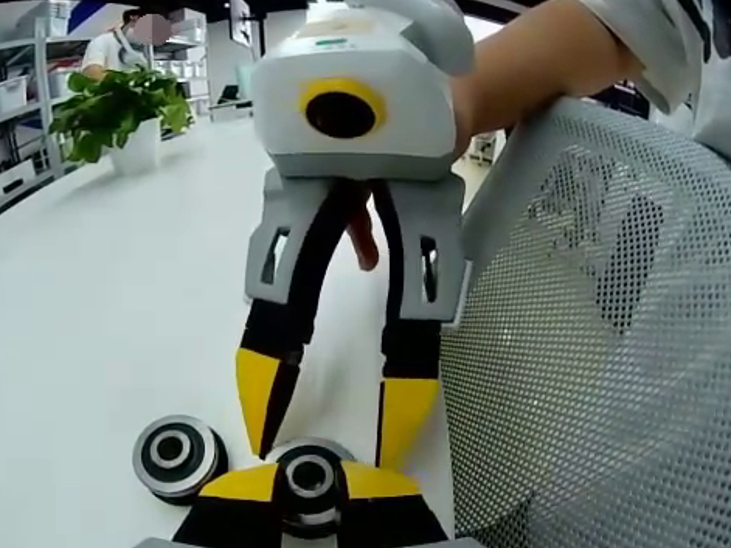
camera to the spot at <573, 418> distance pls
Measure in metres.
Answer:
About 0.126 m
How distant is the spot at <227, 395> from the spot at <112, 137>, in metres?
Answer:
About 0.725 m
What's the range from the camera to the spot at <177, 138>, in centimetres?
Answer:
About 105.5 cm
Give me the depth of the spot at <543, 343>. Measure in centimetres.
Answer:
About 16.5 cm
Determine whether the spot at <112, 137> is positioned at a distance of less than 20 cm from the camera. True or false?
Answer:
False
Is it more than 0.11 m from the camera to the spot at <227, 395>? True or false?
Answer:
True
